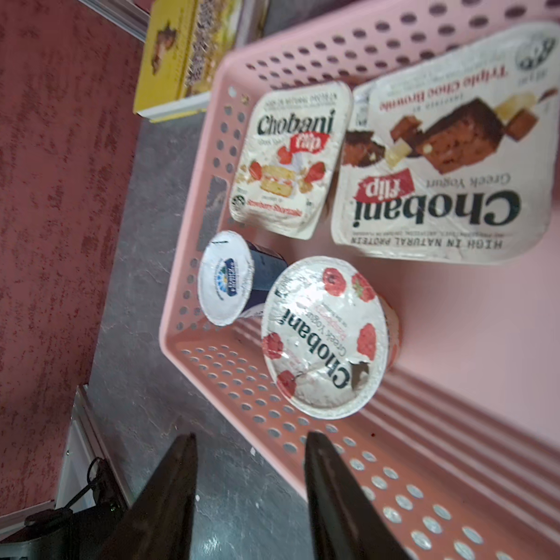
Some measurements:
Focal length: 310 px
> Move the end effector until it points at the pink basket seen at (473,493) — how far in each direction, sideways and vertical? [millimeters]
130 to the right / 97 down
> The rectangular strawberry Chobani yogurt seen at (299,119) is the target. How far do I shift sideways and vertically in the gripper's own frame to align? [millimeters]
41 to the right / 79 up
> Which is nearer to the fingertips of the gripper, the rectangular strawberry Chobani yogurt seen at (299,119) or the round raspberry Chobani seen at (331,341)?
round raspberry Chobani
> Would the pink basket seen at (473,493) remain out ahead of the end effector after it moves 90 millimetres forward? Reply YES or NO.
NO
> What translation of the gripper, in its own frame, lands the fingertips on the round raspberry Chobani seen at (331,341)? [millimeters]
54 to the right / 40 down / 103 forward
